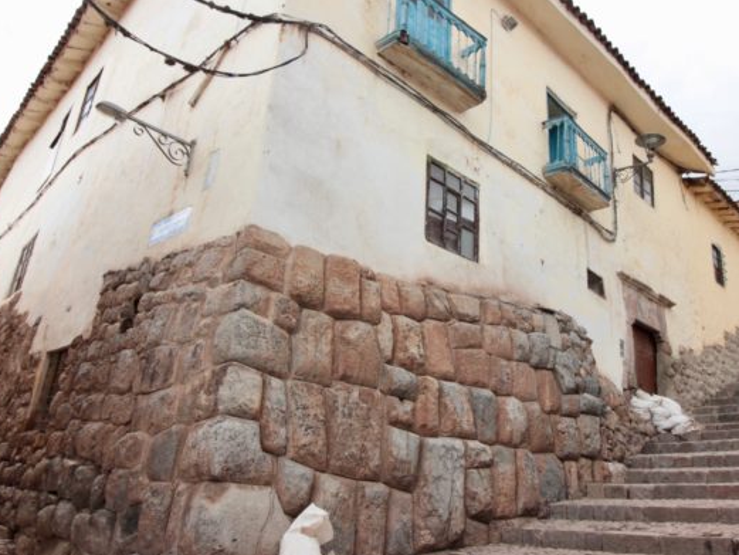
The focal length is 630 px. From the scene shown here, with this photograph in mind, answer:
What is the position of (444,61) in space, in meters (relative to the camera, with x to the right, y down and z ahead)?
(0.75, -2.11, 6.06)

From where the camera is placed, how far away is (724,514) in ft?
15.5

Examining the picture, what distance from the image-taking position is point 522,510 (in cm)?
563

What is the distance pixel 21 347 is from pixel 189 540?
15.3 ft

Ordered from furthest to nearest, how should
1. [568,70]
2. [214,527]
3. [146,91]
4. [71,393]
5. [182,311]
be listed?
[568,70] → [146,91] → [71,393] → [182,311] → [214,527]

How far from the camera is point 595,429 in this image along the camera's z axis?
6.73 m

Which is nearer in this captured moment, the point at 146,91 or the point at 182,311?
the point at 182,311

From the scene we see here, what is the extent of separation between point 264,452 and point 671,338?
8.00m

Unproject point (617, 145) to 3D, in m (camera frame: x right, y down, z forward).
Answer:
(4.04, -2.14, 9.81)

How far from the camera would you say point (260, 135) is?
4.85 metres

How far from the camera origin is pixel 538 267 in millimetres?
7144

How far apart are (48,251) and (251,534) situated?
18.5ft

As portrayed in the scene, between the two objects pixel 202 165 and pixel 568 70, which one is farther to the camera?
pixel 568 70

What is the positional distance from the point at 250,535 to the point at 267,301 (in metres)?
1.47

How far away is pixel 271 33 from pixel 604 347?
5.48 meters

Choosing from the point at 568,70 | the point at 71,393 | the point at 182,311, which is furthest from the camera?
the point at 568,70

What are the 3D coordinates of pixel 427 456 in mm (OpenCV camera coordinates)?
(480, 1400, 5017)

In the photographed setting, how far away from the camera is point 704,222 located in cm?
1240

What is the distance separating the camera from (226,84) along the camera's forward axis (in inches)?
219

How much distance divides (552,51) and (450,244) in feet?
14.0

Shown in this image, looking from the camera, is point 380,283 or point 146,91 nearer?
point 380,283

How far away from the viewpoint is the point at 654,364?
9.51 m

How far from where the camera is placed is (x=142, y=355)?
484 cm
